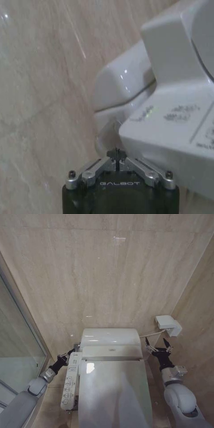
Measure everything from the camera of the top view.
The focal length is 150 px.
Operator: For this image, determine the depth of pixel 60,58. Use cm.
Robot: Pixel 60,58 sits about 52.6 centimeters away.
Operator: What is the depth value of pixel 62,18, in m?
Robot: Estimated at 0.411 meters.
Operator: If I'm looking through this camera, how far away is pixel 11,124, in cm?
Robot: Roughly 47.9 centimeters.
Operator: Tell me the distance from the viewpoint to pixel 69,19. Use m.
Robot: That's 0.429 meters.
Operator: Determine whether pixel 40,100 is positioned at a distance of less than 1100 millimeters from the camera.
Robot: Yes
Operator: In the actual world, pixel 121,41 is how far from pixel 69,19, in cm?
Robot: Best guess: 25.6 centimeters.
